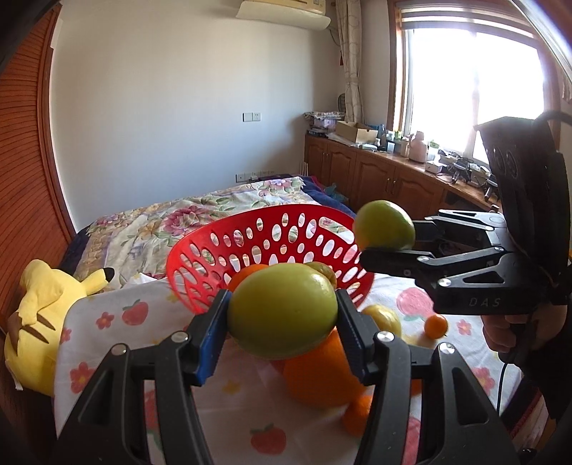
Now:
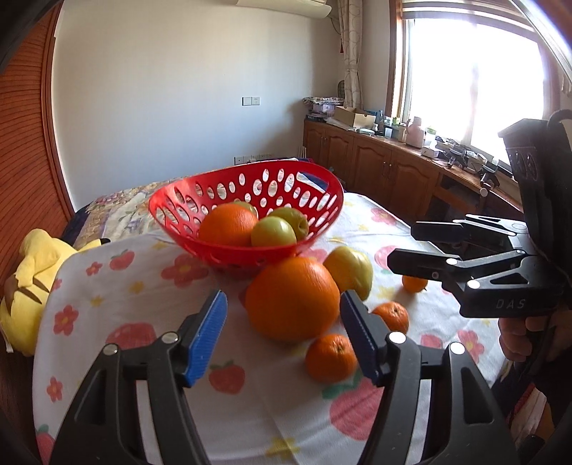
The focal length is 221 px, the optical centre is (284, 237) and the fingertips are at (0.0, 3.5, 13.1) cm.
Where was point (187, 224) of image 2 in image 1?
[206, 280]
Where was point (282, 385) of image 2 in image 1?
[322, 442]
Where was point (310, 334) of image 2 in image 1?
[349, 400]
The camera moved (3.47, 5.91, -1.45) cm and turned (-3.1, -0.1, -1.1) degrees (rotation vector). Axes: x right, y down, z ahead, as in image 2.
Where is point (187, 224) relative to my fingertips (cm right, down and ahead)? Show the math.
Same point in image 1: (206, 280)
Lens distortion: too large to triangulate
Depth by eye: about 29.0 cm
Right of the camera: about -13.6 cm
Down from the camera: about -1.8 cm
From the fingertips = (right, down, depth) - fingertips = (-13.6, -1.8, 29.0) - (0.0, 3.5, 13.1) = (-13.6, -5.3, 15.9) cm
Between the fingers? no
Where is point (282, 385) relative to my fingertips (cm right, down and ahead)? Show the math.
Same point in image 1: (322, 442)
Lens distortion: too large to triangulate
Depth by eye: about 16.7 cm
Right of the camera: about -0.1 cm
Down from the camera: about 13.4 cm
From the fingertips = (right, down, depth) - fingertips = (-0.1, 13.4, 16.7) - (0.0, 3.5, 13.1) = (-0.1, 9.9, 3.6) cm
Between the fingers? no
